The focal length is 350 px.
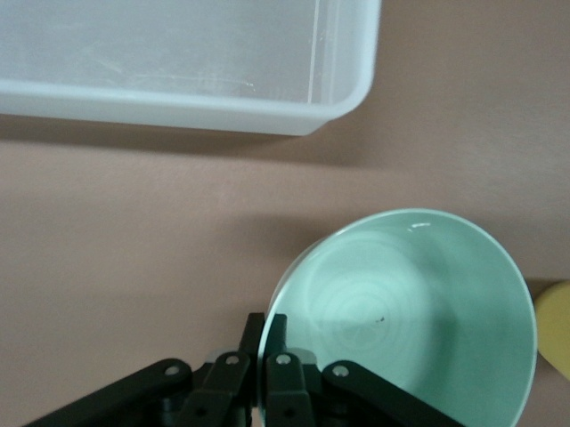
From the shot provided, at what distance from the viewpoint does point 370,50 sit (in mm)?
117

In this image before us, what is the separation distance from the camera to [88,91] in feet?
0.400

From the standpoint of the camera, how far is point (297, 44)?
21.2 centimetres

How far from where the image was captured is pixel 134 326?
226 millimetres

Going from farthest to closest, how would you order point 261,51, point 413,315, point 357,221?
point 261,51 → point 413,315 → point 357,221

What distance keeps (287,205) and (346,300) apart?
0.070m

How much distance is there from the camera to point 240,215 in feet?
0.723

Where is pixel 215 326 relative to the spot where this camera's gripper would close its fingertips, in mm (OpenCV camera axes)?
(-37, 10, 62)

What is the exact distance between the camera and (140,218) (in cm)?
22.1

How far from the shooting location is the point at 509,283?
14.9 centimetres

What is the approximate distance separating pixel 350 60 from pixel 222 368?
4.85 inches

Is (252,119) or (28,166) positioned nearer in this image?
(252,119)

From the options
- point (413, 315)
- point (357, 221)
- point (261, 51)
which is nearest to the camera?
point (357, 221)

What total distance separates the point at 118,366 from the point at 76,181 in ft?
0.410

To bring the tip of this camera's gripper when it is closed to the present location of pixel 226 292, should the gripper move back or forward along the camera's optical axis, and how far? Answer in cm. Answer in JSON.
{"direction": "forward", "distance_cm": 6.0}

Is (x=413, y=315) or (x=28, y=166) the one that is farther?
(x=28, y=166)

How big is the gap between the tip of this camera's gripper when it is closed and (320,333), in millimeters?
37

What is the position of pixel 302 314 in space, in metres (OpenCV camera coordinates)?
(0.008, 0.053, 0.186)

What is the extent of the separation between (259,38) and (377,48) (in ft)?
0.241

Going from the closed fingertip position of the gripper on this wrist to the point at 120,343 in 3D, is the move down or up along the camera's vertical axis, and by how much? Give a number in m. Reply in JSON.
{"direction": "down", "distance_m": 0.022}

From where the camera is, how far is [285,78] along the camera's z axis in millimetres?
214

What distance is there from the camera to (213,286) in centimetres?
22.4

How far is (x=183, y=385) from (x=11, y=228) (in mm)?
190

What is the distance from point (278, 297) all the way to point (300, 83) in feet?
0.451

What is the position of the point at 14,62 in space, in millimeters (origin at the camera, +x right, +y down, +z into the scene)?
(-170, -96, 213)

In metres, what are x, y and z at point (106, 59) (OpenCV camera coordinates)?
(-0.113, -0.098, 0.212)
